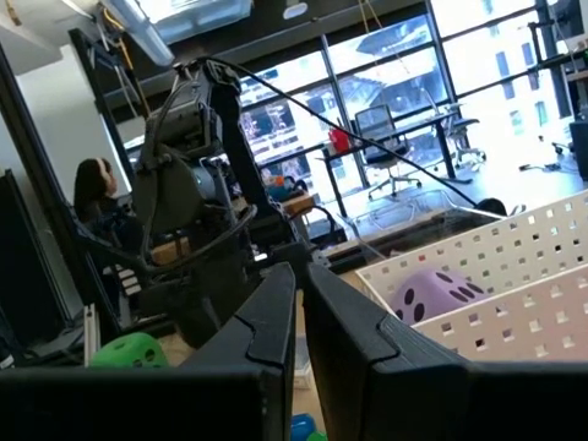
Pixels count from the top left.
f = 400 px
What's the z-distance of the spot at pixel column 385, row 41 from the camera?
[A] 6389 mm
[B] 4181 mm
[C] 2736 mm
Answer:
B
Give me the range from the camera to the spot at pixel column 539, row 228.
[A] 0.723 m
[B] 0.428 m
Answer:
B
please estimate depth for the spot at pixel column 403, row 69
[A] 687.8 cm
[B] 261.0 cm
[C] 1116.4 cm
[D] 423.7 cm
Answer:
D
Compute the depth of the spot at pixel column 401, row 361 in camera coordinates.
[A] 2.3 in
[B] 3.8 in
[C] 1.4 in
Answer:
A
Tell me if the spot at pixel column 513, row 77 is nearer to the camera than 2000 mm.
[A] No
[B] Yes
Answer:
A
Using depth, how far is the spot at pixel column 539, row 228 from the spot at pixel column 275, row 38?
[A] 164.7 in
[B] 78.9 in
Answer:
A
